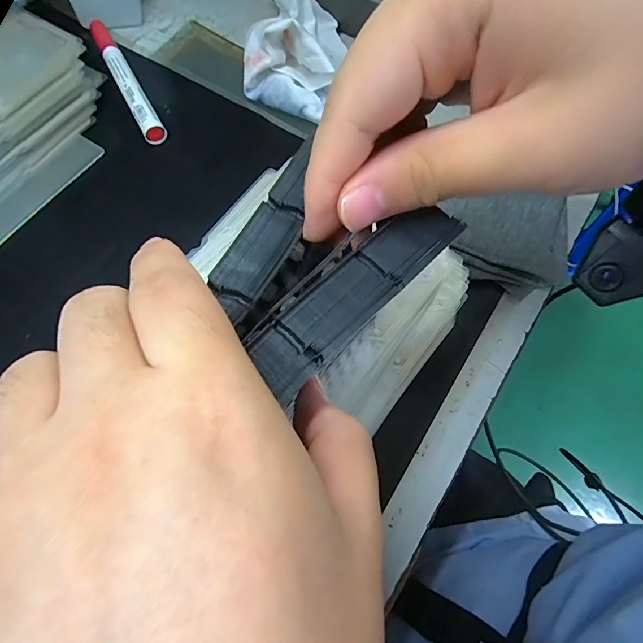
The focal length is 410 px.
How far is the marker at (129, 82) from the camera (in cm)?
32.6
